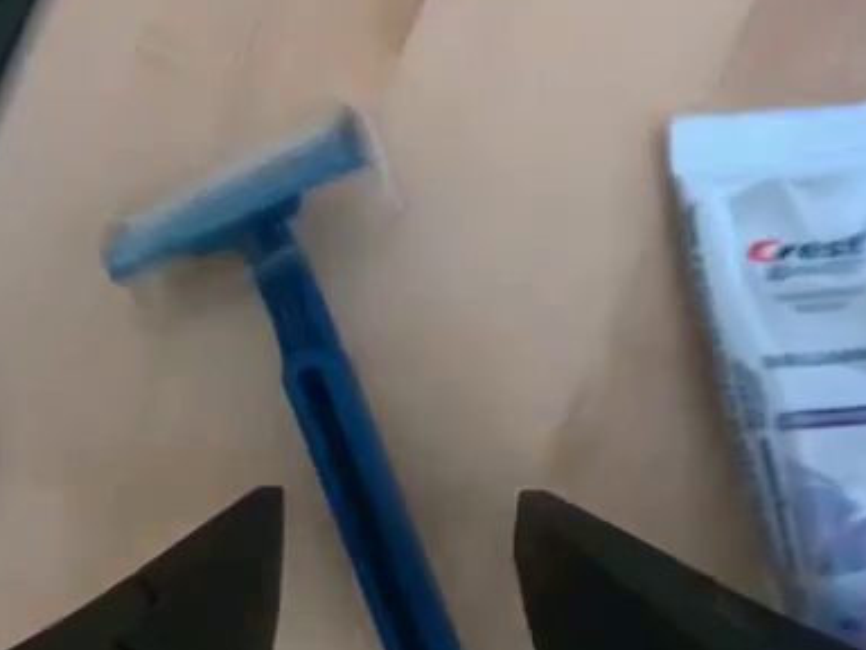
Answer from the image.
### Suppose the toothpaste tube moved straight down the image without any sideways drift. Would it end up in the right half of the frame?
Yes.

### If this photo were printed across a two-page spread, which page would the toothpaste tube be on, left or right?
Right.

